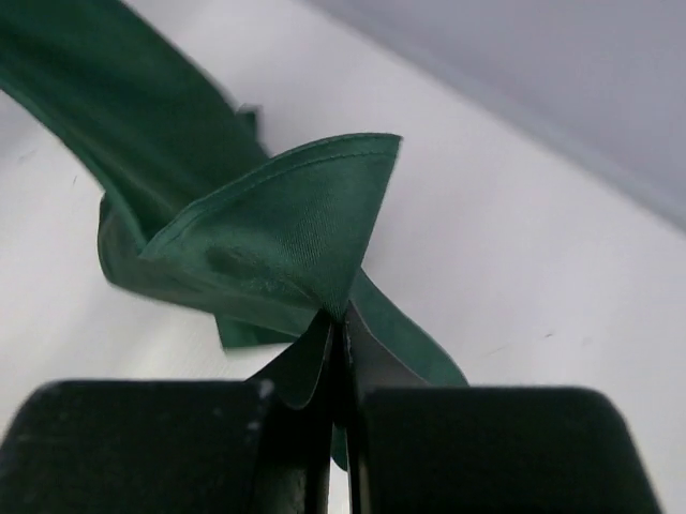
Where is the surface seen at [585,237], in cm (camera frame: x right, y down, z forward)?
(28.6, -2.3, 49.4)

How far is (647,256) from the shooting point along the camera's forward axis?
0.492 m

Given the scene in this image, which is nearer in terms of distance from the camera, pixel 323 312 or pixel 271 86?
pixel 323 312

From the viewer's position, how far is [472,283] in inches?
18.54

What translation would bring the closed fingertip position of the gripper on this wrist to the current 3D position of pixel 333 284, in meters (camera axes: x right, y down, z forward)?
(-0.001, -0.009, -0.009)

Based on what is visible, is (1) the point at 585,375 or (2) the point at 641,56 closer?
(2) the point at 641,56

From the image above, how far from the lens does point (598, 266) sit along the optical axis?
19.12 inches

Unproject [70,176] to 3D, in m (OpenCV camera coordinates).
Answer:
(-0.314, -0.092, 0.476)

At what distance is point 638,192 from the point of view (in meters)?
0.515

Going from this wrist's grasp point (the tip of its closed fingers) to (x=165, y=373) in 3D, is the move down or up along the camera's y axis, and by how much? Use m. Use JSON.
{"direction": "down", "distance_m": 0.102}

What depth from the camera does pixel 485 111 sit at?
1.740 ft

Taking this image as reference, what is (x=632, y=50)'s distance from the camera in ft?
1.309

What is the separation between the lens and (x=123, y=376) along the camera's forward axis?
426mm

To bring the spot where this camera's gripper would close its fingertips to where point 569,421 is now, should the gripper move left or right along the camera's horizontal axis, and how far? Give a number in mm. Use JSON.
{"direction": "right", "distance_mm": 20}

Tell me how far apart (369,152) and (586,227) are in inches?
17.66

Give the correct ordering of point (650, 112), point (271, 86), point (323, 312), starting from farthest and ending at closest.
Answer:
point (271, 86) > point (650, 112) > point (323, 312)

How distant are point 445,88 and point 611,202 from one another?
0.817 feet

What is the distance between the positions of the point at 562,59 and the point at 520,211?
0.168m

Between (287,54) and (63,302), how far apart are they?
0.392 meters

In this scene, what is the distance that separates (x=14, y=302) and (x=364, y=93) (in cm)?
46.0

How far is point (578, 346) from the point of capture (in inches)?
18.11

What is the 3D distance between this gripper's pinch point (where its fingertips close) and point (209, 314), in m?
0.324

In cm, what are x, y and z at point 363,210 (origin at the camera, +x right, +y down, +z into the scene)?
(0.7, -1.6, 14.5)

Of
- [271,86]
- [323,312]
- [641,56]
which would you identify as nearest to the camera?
[323,312]

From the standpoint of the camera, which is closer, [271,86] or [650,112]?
[650,112]

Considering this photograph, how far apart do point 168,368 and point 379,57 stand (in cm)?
45.1

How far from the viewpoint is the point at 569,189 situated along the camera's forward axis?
509 millimetres
